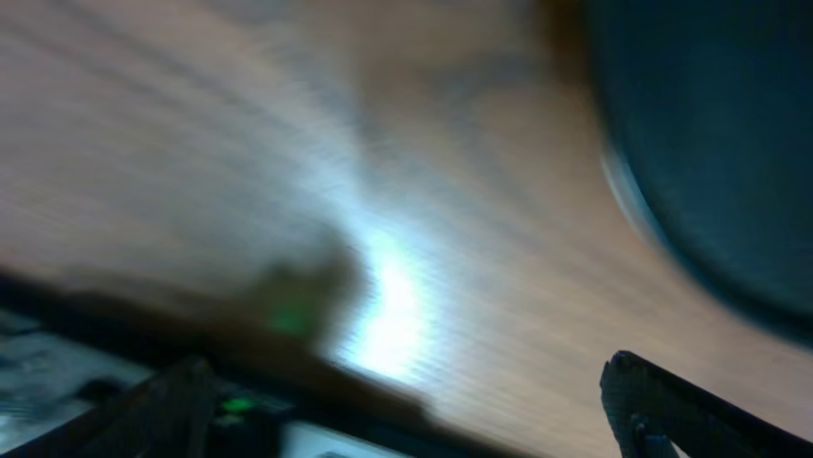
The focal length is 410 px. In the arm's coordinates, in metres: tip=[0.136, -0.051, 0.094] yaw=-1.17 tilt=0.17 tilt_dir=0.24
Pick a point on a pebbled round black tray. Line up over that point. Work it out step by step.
Pebbled round black tray: at (704, 62)
Going straight down, the gripper lands at: (401, 235)
Gap right in the picture ≈ 0.128 m
Gap up in the picture ≈ 0.078 m
Picture right, in the arm's axes = (cos(yaw), sin(yaw)) = (cos(-1.17), sin(-1.17)) = (0.390, -0.921)
Picture up, in the arm's axes = (-sin(yaw), cos(yaw)) = (0.921, 0.390)
Move = gap right × picture right + gap up × picture up = 0.128 × (0.390, -0.921) + 0.078 × (0.921, 0.390) = (0.122, -0.087) m
New position = tip + move = (0.136, -0.051) + (0.122, -0.087) = (0.258, -0.138) m
Length of the move = √(0.122² + (-0.087)²) = 0.150 m
Lined up already (within 0.02 m)? 0.150 ≥ 0.02, so no
